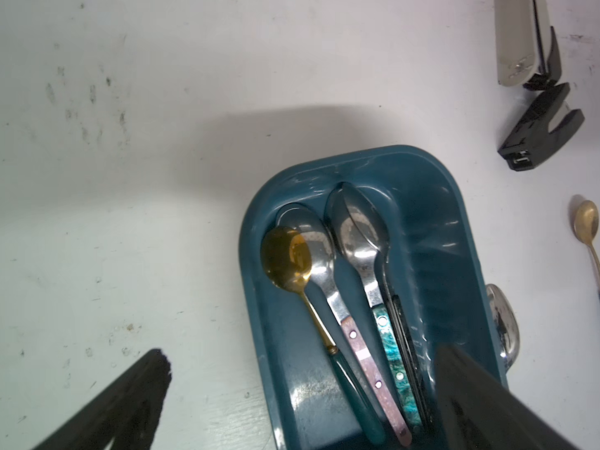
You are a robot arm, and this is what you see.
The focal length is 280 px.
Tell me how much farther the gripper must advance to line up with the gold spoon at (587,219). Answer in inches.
Around 8.6 in.
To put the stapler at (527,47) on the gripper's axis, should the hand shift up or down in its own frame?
Up.
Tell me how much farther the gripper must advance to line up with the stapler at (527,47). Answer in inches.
Around 10.7 in.
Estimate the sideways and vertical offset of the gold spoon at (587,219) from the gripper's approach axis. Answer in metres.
0.330 m to the right / 0.074 m down.
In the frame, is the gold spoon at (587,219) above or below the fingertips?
Above.
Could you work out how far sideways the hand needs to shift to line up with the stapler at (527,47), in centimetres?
23.8 cm to the right.
